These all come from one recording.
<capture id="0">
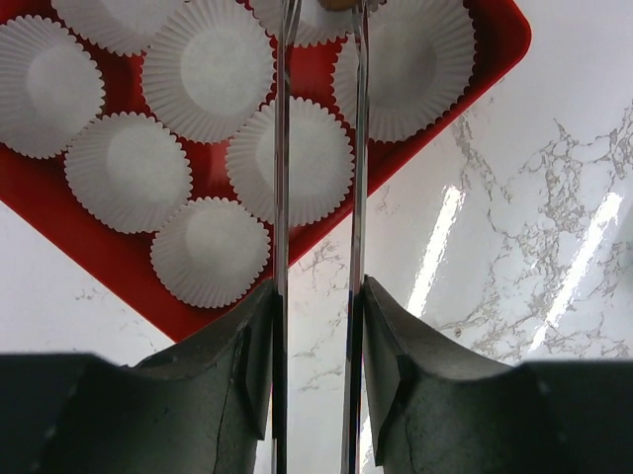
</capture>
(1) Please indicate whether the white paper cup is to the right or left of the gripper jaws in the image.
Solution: Left
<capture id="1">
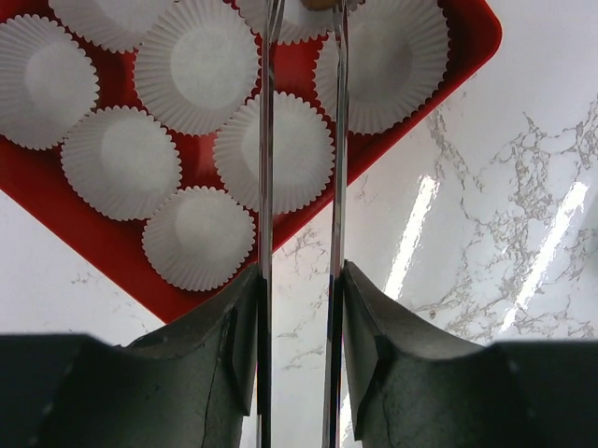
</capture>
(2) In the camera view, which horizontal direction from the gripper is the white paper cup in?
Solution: Left
